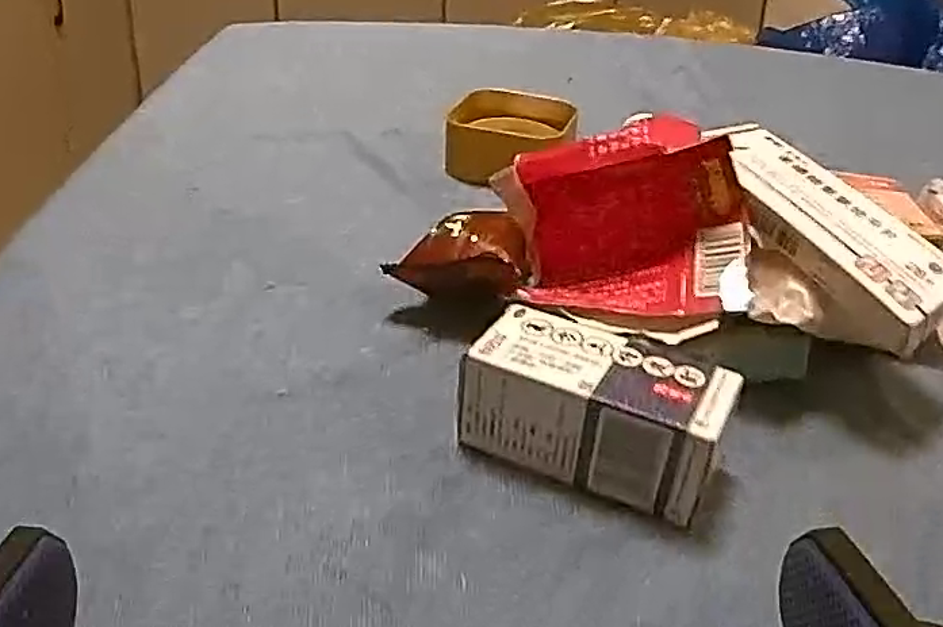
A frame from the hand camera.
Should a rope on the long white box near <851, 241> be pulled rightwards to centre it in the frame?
no
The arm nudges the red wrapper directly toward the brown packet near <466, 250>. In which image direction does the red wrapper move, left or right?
left
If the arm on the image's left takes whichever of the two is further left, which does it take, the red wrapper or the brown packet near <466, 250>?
the brown packet
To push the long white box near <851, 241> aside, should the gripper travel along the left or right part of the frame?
right
